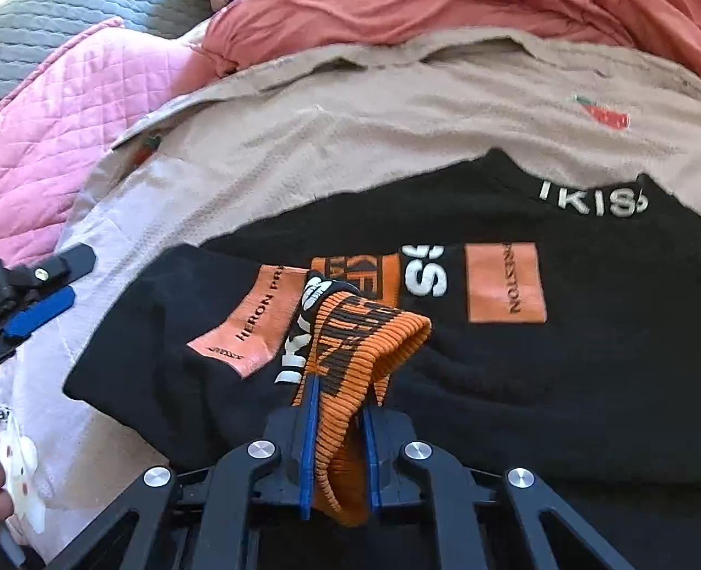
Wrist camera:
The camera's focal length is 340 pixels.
Q1. Quick one: point x=332, y=355 nearer the lens than point x=253, y=118?
A1. Yes.

Q2. dist point x=258, y=179 to point x=293, y=201? Give it in centimetres.
A2. 5.5

Q3. Give me the range from the camera to point x=293, y=201. Give it in centimetres.
A3. 25.6

Q4. Quick one: depth of point x=355, y=253? Give it in centimetres.
A4. 19.8

